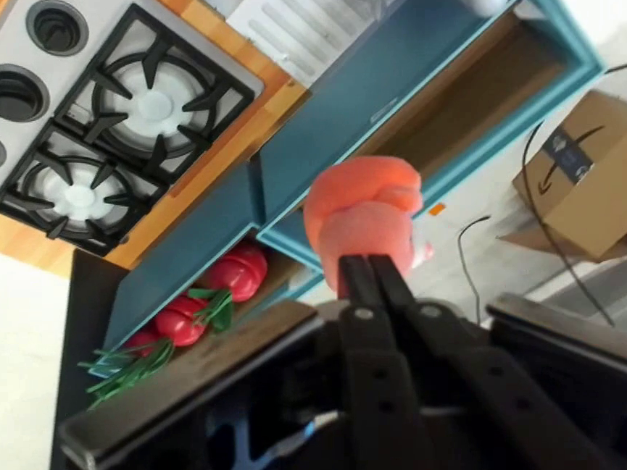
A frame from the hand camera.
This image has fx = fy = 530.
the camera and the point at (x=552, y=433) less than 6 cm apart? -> no
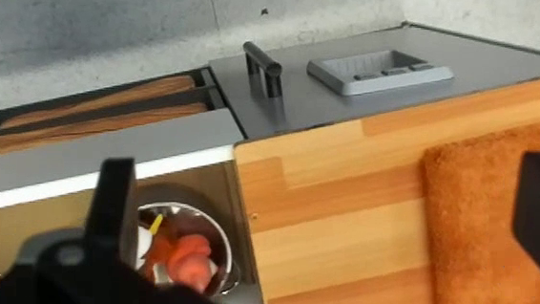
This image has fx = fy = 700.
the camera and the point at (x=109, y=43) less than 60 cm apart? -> no
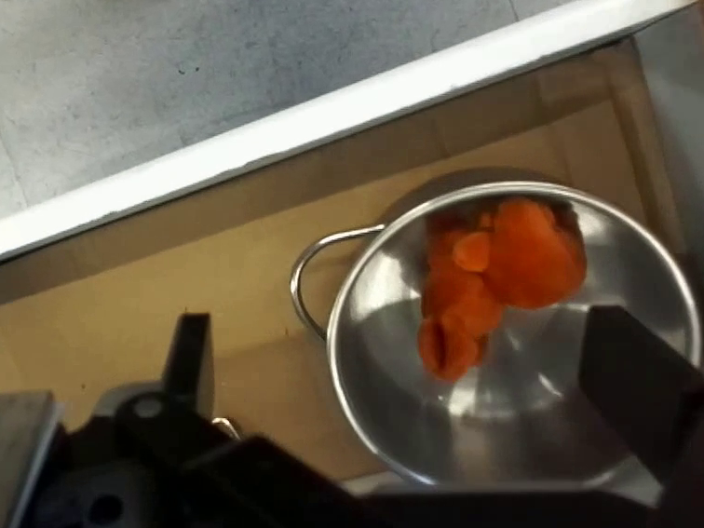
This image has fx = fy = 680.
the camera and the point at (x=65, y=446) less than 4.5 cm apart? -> no
